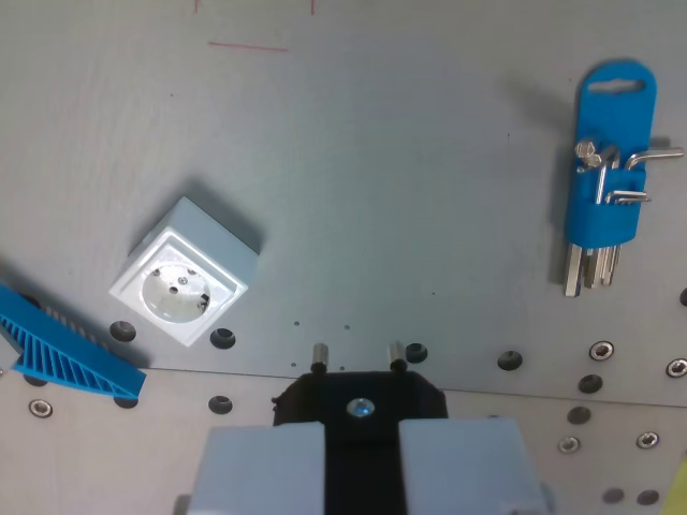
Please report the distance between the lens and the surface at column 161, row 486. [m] 0.532
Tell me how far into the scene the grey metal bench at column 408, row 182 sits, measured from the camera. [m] 0.415
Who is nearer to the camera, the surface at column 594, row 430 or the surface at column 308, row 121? surface at column 308, row 121
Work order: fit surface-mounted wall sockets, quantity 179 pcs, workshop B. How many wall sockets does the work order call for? The work order calls for 179 pcs.
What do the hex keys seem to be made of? Shiny metal
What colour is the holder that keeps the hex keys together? Blue
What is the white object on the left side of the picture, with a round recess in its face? It is a power socket in a box-shaped housing.
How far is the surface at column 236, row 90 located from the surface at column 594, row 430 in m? 0.357
